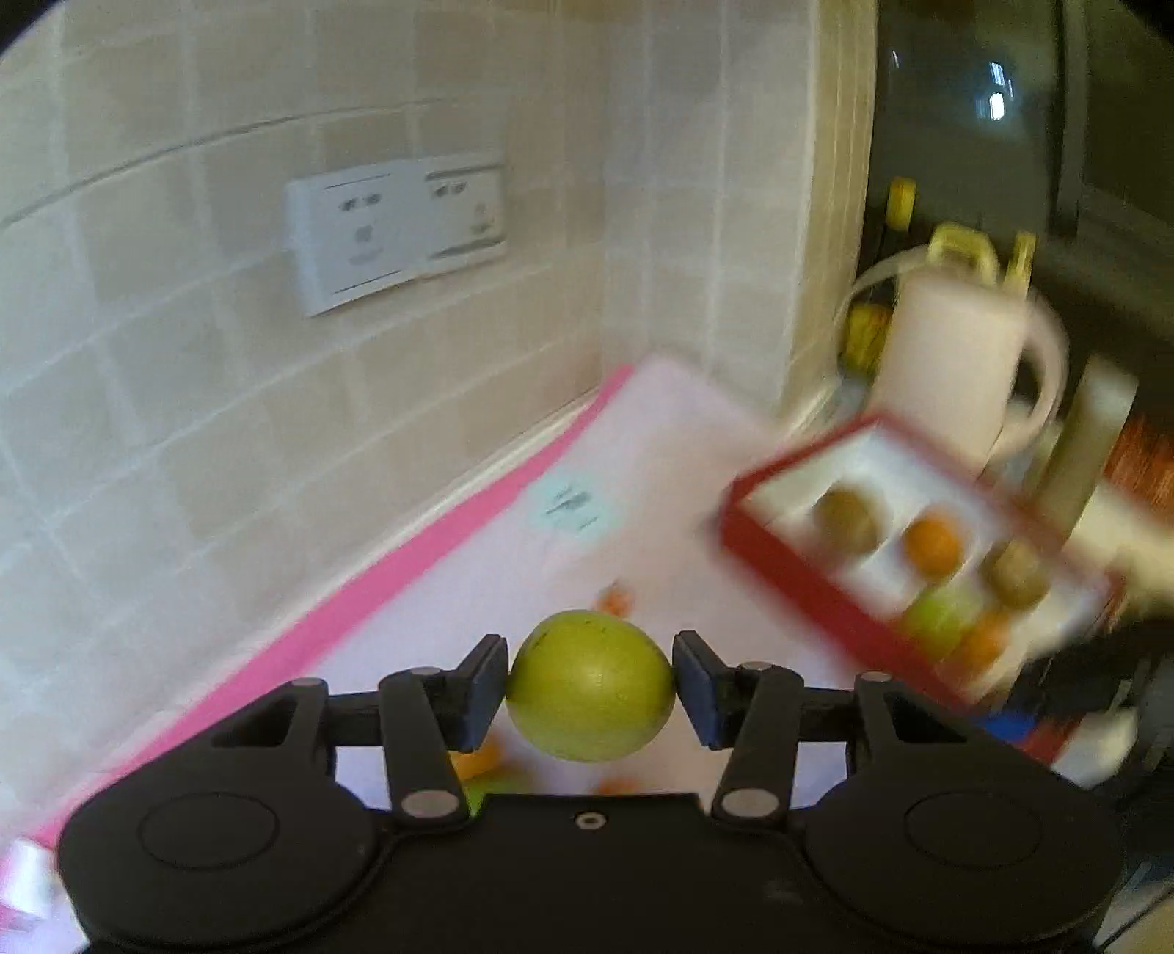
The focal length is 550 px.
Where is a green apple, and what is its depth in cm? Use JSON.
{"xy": [591, 685], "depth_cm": 12.7}
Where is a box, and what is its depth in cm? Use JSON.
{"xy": [807, 587], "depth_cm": 34.8}
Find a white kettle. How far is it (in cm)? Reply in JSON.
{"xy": [954, 366], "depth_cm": 42.8}
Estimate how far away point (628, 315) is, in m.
0.527
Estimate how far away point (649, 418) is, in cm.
49.3
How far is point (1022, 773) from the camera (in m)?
0.051
